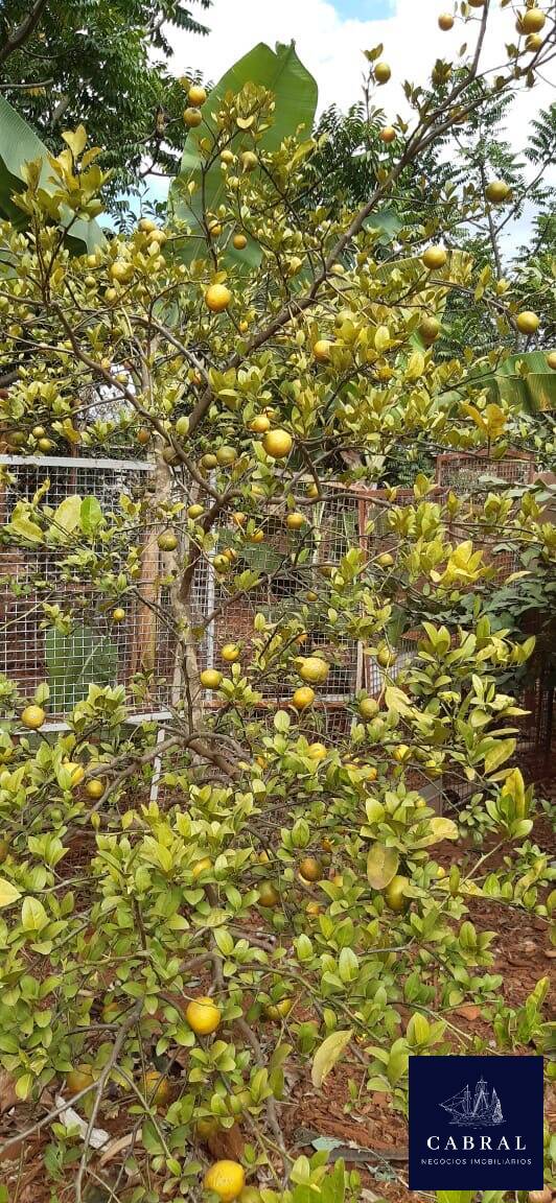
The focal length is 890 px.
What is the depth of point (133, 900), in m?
1.205
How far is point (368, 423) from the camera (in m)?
1.493
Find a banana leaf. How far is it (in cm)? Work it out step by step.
Position in the image: (282, 126)
Edges: (181, 256), (292, 42)
Size in the image = sqrt((292 - 181)^2 + (256 - 42)^2) = 241 px
Physical size: about 95.0 cm
Depth = focal length * physical size / size in the image = 890 * 95.0 / 241 = 350.8 cm
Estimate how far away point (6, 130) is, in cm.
366.1
